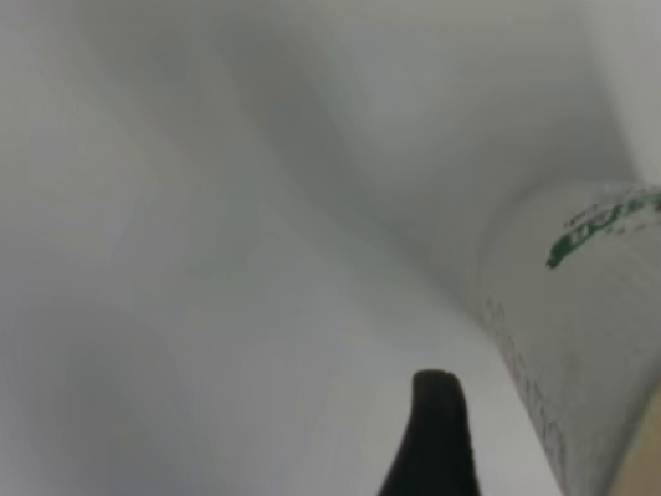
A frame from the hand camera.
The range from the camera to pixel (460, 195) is 23.2cm.
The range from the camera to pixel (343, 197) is 22.9cm.
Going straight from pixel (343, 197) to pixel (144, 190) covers 5.8cm.
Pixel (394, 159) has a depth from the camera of 22.8cm.
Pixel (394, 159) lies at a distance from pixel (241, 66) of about 5.2cm.
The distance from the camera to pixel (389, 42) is 22.0cm.
